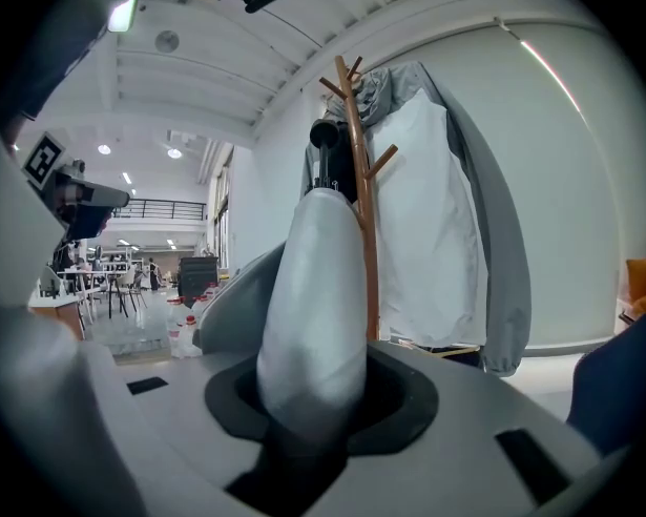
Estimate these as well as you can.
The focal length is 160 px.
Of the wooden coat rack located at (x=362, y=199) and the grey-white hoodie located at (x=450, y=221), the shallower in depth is the grey-white hoodie.
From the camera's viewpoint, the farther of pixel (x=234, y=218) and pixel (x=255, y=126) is pixel (x=234, y=218).
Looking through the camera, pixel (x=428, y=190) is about 22.9 centimetres away.
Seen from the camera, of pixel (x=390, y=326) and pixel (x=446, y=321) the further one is pixel (x=390, y=326).
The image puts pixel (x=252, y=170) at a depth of 186.9 centimetres.
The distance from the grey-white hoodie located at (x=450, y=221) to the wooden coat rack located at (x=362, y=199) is 18.0 centimetres.
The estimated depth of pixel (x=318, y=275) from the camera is 7.2 centimetres.
